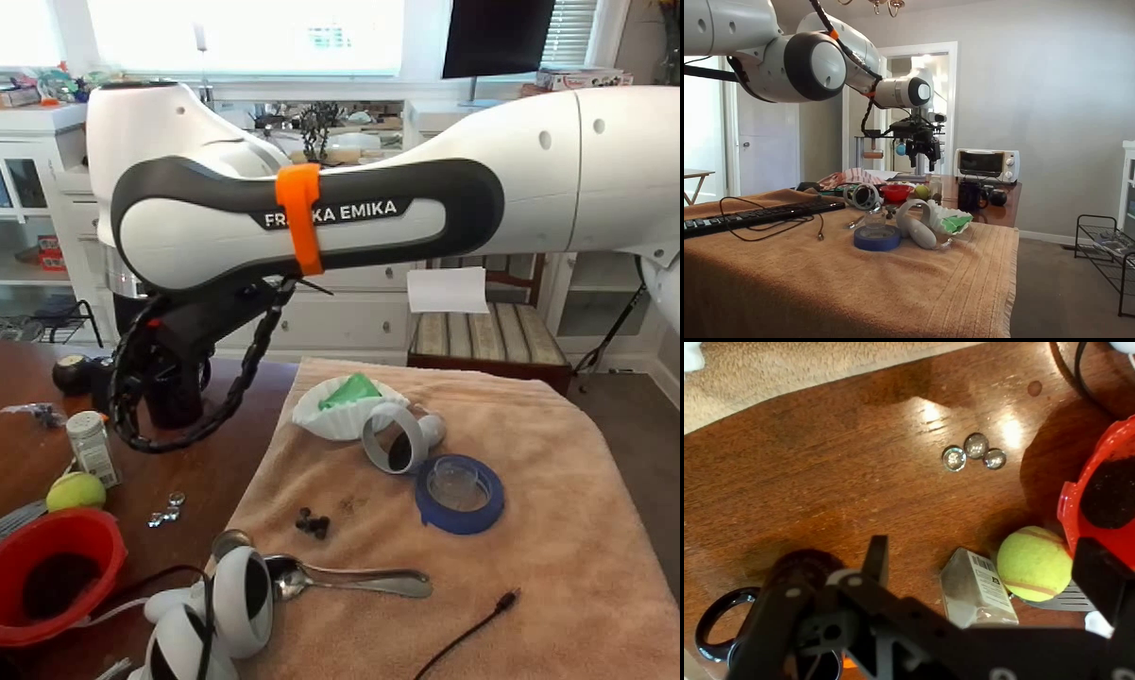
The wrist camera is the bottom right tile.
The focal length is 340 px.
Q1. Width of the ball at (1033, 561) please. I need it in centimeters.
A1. 5.9 cm

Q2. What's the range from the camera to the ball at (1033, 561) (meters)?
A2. 0.274 m

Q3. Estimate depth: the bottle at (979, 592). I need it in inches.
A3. 10.8 in

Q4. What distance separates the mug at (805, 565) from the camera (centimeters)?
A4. 29.4 cm

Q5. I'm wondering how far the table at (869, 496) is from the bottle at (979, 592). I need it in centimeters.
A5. 12.2 cm

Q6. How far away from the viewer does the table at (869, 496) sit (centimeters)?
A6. 29.8 cm

